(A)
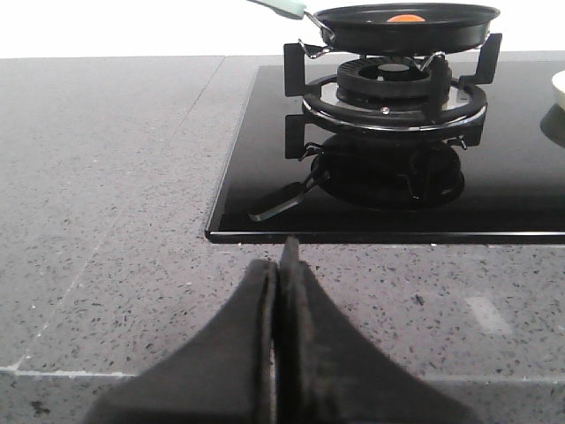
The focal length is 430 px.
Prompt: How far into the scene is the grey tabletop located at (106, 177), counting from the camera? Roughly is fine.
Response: 0.32 meters.

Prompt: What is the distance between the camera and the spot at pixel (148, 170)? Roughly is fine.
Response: 0.33 meters.

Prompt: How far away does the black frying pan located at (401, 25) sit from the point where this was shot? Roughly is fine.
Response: 0.33 meters.

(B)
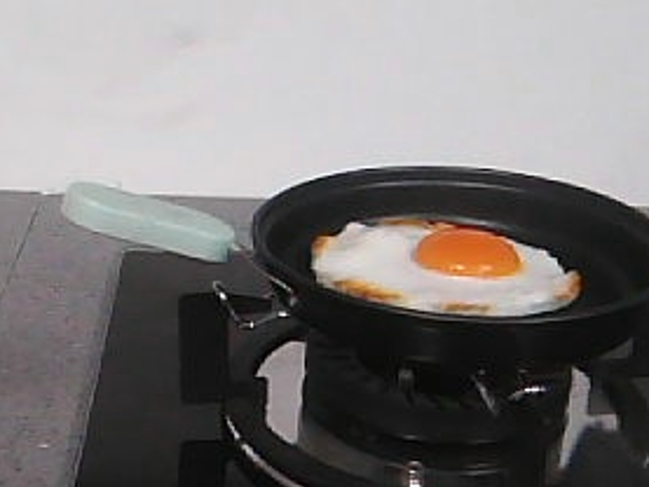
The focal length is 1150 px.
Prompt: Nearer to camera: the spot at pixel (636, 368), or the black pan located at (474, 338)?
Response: The black pan located at (474, 338).

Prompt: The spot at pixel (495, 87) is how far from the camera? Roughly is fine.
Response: 0.73 meters.

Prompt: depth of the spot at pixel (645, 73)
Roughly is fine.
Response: 0.73 meters.

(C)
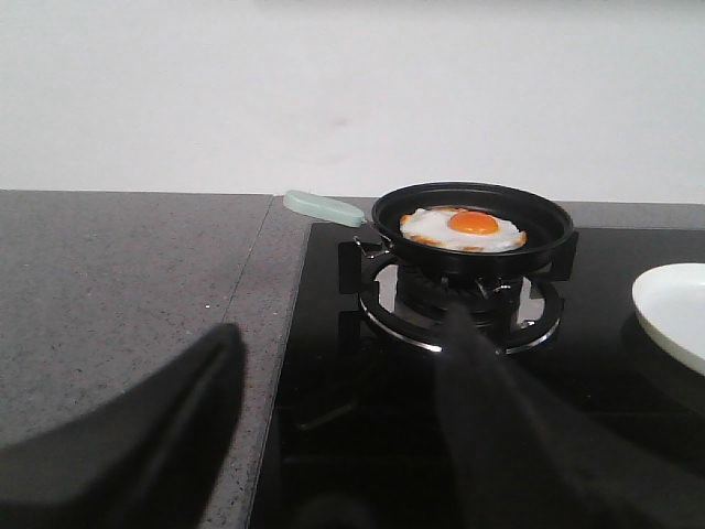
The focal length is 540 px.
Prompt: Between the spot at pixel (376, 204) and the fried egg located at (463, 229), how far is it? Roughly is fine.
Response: 0.08 meters.

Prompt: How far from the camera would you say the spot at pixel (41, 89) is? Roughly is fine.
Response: 0.68 meters.

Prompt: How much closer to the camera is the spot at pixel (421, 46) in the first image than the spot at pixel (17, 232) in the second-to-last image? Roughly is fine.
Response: 0.33 meters.

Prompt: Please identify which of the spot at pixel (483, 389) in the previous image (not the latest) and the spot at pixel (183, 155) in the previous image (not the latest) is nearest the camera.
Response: The spot at pixel (483, 389) in the previous image (not the latest).

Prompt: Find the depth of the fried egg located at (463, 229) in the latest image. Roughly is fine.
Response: 0.47 meters.

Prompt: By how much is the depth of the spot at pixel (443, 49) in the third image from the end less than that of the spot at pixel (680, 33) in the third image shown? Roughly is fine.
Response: 0.31 meters.

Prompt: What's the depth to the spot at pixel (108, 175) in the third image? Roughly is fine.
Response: 0.73 meters.

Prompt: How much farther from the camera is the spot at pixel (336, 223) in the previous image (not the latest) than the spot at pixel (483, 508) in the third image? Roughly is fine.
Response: 0.43 meters.

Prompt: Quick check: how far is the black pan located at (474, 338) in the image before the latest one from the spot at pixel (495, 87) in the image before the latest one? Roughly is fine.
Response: 0.36 meters.

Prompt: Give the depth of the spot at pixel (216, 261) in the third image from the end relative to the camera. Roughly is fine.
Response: 0.23 meters.

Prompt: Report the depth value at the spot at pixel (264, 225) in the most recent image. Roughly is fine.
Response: 0.65 meters.

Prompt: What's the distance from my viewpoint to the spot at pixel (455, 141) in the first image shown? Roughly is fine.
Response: 0.35 meters.

